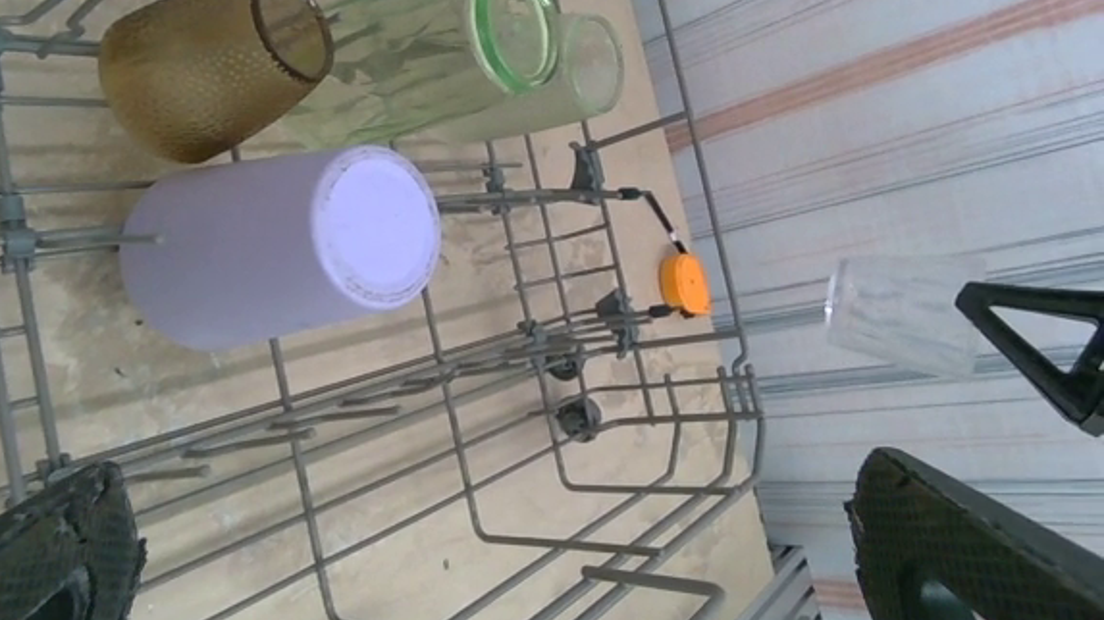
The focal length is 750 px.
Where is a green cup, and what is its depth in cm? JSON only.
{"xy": [430, 60], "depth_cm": 33.9}
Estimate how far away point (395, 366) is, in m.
0.448
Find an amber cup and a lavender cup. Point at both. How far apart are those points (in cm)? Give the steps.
Amber cup: pixel (209, 68), depth ≈ 30.2 cm
Lavender cup: pixel (276, 247), depth ≈ 26.0 cm
Offset in the image plane ≈ 8.1 cm
Depth offset = 30.2 - 26.0 = 4.2 cm
Total distance = √(offset in the image plane² + depth offset²) = √(8.1² + 4.2²) = 9.1 cm
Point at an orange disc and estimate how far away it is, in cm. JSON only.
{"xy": [683, 284], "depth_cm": 71.8}
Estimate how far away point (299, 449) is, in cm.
37.5
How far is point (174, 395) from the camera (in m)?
0.372
